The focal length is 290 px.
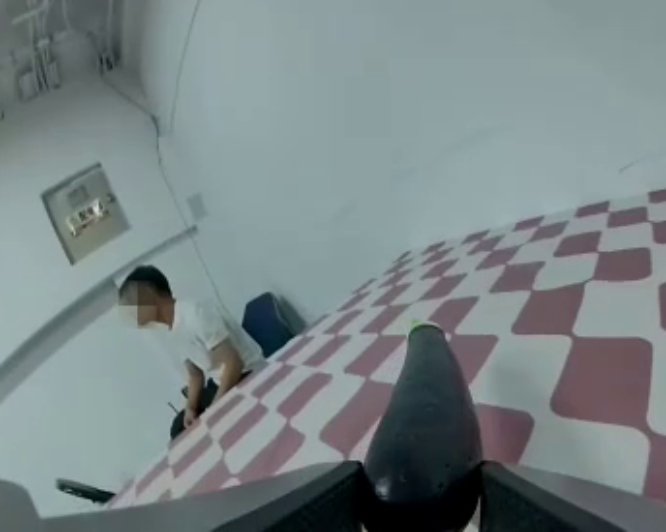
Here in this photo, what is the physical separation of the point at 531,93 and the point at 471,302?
0.400 meters

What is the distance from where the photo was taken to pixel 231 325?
1348 millimetres

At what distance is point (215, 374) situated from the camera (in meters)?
1.337

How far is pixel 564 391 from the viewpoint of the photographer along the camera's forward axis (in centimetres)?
15.0

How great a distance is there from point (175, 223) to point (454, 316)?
1909mm

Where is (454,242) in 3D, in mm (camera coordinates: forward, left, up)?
(664, -286, 63)

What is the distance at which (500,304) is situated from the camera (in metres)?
0.309

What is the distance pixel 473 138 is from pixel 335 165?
0.420 m

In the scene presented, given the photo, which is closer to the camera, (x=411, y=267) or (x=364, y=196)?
(x=411, y=267)

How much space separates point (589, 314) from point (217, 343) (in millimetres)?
1341

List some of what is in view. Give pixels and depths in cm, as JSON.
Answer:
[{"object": "eggplant", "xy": [423, 416], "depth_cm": 10.0}]

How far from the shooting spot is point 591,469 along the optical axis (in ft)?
0.302

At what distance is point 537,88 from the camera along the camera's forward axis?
397 millimetres

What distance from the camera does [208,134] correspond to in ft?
4.344

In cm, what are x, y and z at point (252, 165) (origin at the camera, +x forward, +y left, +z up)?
(117.5, 31.9, 39.1)

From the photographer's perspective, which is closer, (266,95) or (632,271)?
(632,271)

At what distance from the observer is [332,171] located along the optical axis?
34.96 inches
